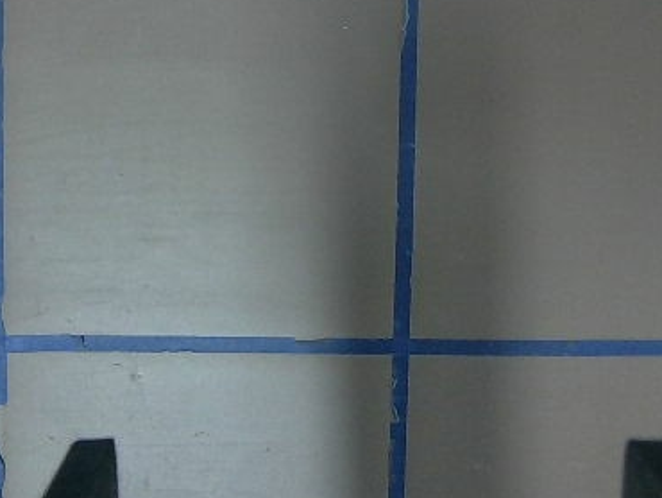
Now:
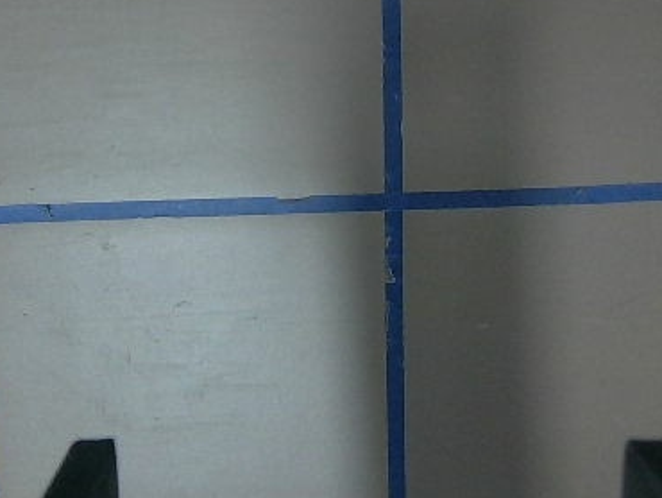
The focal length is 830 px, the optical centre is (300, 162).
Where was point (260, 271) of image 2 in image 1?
[275, 406]
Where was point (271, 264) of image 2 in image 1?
[285, 400]
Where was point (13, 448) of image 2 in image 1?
out of view
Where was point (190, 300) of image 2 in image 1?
[208, 431]
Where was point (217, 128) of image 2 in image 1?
[242, 271]
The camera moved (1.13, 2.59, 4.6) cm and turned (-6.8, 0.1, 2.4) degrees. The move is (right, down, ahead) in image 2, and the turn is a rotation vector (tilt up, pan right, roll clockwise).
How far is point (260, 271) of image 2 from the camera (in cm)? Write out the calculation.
Same point in image 1: (275, 406)
Lens distortion: small
Without the rotation = (275, 406) rotated by (6.8, -0.1, -2.4) degrees = (282, 303)
Shift in y = 303 - 271 = 32 px
Pixels from centre = 303 - 162 = 141 px
Depth = (focal length * move down - pixels from centre * move ahead) / shift = (830 * 2.59 - 141 * 4.6) / 32 = (2149.7 - 648.6) / 32 = 1501.1 / 32 = 46.9 cm
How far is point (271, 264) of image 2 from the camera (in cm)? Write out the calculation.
Same point in image 1: (285, 400)
Lens distortion: small
Without the rotation = (285, 400) rotated by (6.8, -0.1, -2.4) degrees = (292, 297)
Shift in y = 297 - 264 = 33 px
Pixels from centre = 297 - 162 = 135 px
Depth = (focal length * move down - pixels from centre * move ahead) / shift = (830 * 2.59 - 135 * 4.6) / 33 = (2149.7 - 621) / 33 = 1528.7 / 33 = 46.3 cm
